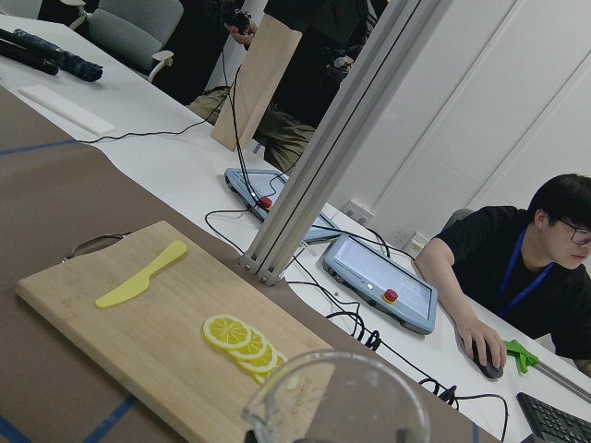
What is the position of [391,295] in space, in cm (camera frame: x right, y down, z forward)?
(21.2, 17.0, 95.8)

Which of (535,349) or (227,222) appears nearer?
(227,222)

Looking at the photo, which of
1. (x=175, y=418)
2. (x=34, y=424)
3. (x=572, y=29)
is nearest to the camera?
(x=34, y=424)

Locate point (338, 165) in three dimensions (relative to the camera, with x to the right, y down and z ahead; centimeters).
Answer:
(5.6, -7.3, 56.9)

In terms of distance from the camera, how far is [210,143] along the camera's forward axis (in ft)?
4.22

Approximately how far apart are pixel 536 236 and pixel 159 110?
118.7 cm

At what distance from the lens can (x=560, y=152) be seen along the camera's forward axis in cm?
217.0

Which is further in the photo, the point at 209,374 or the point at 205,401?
the point at 209,374

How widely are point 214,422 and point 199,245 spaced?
29.3 centimetres

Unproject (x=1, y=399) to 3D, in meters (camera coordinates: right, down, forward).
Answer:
(-0.250, 0.152, 0.360)

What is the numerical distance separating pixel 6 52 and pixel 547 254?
1562mm

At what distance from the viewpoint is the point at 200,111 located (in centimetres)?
148.9

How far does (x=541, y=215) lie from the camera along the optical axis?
122.0 centimetres

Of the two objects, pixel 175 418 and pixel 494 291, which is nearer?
pixel 175 418

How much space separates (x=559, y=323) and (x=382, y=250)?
606mm

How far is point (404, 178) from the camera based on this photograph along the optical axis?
2.46 meters

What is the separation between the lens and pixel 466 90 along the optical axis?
87.42 inches

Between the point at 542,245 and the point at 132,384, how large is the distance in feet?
3.94

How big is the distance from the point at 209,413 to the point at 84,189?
39.8 centimetres

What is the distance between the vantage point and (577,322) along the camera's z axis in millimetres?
1285

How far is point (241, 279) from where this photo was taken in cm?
62.1

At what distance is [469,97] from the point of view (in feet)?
7.30

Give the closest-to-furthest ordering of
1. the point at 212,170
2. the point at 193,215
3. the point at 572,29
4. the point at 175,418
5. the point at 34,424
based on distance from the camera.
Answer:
the point at 34,424 < the point at 175,418 < the point at 193,215 < the point at 212,170 < the point at 572,29
